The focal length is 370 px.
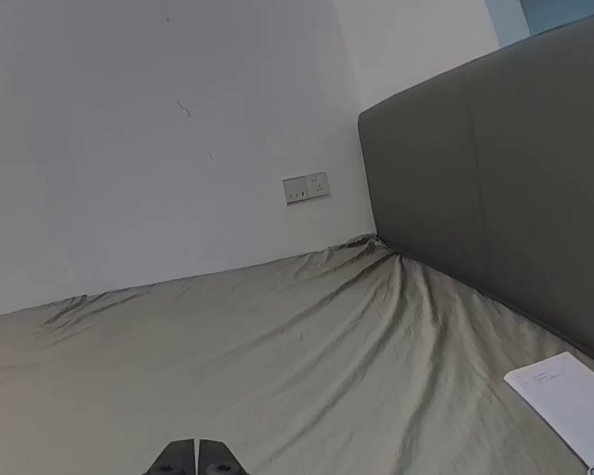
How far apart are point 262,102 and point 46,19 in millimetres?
1005

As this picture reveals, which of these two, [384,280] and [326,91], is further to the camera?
[326,91]

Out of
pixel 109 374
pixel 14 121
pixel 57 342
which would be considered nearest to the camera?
pixel 109 374

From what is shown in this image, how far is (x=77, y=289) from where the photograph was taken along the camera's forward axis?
4.474ft

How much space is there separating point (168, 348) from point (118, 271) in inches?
29.08

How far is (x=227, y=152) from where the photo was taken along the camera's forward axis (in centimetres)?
140.3

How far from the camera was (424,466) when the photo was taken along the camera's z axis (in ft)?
1.232

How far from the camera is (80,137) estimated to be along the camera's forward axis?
4.210 feet

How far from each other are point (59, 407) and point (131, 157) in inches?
40.54

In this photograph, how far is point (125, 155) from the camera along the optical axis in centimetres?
133.0

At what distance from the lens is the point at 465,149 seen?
0.778 metres

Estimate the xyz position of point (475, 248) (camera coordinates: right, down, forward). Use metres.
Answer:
(0.417, 0.015, 0.819)

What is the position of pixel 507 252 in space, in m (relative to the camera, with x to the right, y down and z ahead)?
(0.434, 0.019, 0.703)

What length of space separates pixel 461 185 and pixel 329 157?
0.718 metres

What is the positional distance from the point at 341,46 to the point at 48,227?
4.657ft

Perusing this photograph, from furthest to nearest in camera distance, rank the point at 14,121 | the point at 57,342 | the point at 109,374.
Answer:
the point at 14,121, the point at 57,342, the point at 109,374

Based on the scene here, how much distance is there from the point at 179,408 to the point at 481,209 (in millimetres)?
725

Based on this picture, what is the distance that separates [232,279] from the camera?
1.302 m

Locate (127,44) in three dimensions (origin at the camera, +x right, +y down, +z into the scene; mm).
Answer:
(-625, -799, 1266)

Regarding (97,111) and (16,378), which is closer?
(16,378)

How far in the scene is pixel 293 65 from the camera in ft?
4.583

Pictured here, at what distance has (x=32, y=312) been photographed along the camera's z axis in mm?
1260

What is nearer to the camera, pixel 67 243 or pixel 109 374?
pixel 109 374
